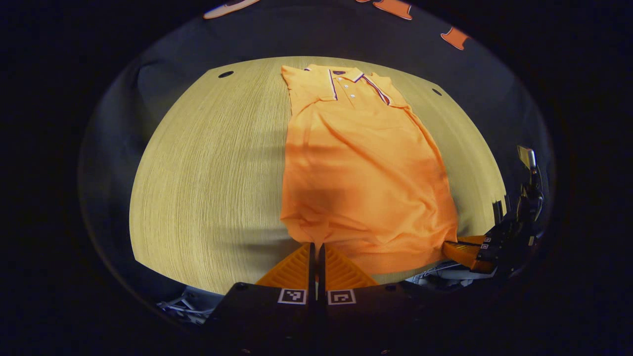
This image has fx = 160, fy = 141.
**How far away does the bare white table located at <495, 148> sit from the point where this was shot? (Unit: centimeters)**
not in the image

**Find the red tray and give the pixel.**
not in the image

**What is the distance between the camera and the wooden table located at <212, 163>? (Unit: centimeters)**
23.6 cm

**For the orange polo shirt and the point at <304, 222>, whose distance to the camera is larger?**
the orange polo shirt

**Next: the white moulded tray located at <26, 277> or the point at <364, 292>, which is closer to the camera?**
can't see any white moulded tray

